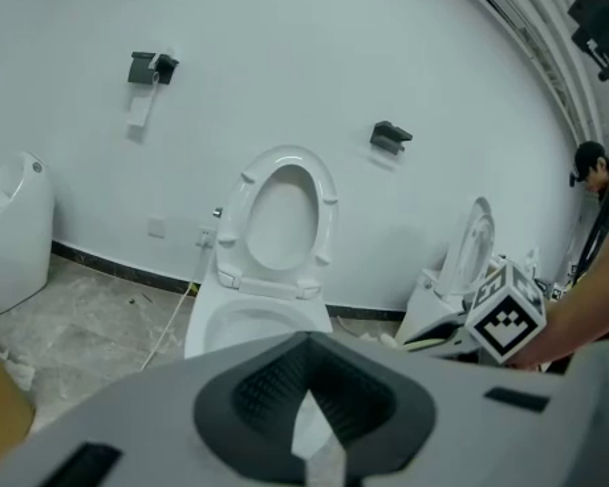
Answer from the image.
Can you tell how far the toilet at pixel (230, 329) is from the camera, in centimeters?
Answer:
56.1 centimeters
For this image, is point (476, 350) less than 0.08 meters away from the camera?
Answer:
nope
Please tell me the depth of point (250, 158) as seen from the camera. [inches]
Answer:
32.5 inches
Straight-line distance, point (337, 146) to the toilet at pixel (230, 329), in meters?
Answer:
0.868 meters
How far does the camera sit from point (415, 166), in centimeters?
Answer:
97.2 centimeters
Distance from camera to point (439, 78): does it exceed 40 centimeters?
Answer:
yep
